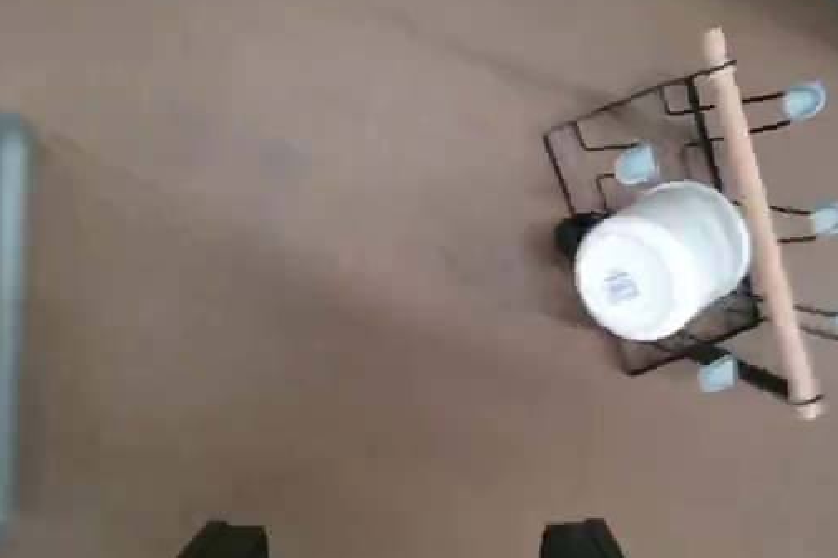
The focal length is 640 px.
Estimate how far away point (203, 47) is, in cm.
49.9
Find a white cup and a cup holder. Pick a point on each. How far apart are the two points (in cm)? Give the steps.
White cup: at (659, 261), depth ≈ 40.2 cm
Cup holder: at (754, 243), depth ≈ 39.2 cm
Difference in the image plane ≈ 5.6 cm
Depth difference = 40.2 − 39.2 = 1.0 cm
Straight-line distance = √(difference in the image plane² + depth difference²) = √(5.6² + 1.0²) = 5.7 cm
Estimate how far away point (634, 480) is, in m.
0.606
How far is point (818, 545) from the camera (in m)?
0.638
